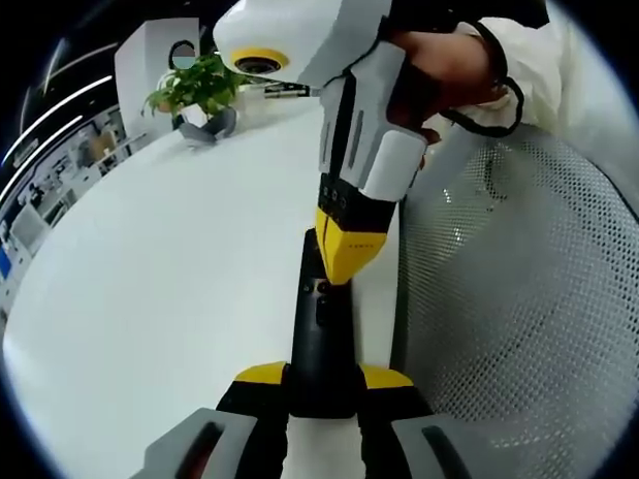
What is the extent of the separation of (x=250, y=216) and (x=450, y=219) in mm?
203

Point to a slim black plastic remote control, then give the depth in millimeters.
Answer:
[317, 330], 124 millimeters

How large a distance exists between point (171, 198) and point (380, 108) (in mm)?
339

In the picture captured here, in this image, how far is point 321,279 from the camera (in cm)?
14.9

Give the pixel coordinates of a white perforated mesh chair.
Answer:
(501, 299)

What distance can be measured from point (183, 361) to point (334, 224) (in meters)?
0.141

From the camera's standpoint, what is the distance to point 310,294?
5.60 inches

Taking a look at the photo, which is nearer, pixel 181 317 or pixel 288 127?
pixel 181 317

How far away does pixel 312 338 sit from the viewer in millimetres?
121

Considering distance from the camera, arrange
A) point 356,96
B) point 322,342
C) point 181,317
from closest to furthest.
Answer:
point 356,96 → point 322,342 → point 181,317

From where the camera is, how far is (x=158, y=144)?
702 millimetres

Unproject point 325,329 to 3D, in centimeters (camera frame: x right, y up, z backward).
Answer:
(0.4, -5.4, -12.4)

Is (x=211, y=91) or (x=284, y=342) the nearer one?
(x=284, y=342)

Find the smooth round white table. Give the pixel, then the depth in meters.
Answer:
(160,289), 0.161 meters

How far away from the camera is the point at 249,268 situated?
0.584ft

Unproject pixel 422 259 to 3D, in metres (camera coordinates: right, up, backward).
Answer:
(0.090, -0.017, -0.176)

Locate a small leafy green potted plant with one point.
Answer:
(194, 93)

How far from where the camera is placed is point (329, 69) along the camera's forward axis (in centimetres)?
8.6

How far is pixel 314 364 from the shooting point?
101 millimetres

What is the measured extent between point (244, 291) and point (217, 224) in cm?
10.4

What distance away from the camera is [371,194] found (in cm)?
8.6
